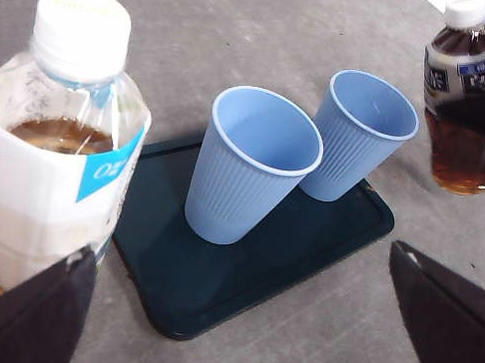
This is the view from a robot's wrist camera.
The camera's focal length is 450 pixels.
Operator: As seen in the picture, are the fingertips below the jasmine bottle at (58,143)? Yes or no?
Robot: yes
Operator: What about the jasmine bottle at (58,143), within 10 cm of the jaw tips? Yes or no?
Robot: yes
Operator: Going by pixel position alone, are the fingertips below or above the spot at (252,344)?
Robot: above
